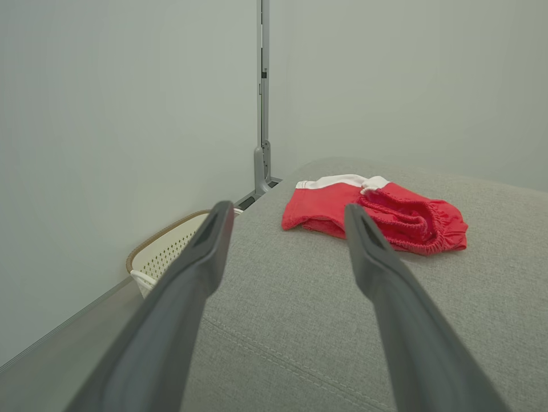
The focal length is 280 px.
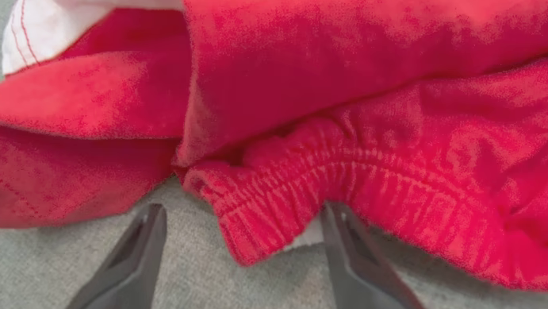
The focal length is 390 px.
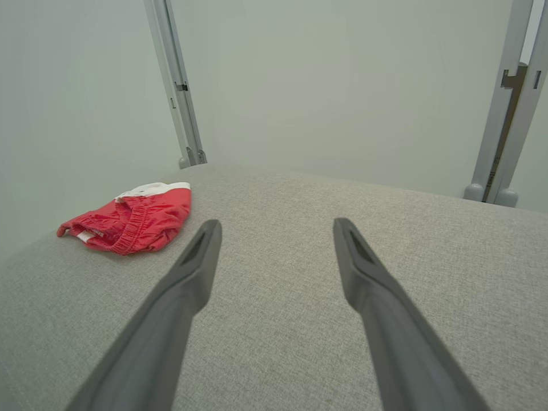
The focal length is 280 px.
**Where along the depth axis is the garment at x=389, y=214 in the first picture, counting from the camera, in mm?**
340

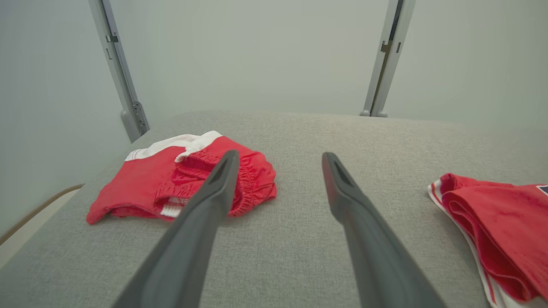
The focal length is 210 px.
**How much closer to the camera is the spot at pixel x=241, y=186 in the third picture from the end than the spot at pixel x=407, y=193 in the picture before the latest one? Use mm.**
329

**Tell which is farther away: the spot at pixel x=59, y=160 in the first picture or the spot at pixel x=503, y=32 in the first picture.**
spot at pixel x=503, y=32 in the first picture

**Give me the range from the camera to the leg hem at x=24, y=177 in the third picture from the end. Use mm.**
117

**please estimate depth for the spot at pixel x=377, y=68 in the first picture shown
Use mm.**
841

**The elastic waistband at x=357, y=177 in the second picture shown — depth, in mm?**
113

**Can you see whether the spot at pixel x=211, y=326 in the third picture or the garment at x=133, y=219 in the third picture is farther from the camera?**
garment at x=133, y=219 in the third picture

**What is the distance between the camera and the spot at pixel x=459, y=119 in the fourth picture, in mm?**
846

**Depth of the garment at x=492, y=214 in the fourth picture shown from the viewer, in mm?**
197

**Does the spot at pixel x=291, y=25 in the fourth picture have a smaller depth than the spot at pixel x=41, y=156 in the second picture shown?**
no

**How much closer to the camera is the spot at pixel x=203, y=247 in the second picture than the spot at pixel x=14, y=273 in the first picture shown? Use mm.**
342

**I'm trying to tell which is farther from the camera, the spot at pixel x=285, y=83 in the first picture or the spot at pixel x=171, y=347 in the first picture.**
spot at pixel x=285, y=83 in the first picture

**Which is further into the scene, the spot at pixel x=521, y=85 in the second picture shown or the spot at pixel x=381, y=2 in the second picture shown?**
spot at pixel x=521, y=85 in the second picture shown

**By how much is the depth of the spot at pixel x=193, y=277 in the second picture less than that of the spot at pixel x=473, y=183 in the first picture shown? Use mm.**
364

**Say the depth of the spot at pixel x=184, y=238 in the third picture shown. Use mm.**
374

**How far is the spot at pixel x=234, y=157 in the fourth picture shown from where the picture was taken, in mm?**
99

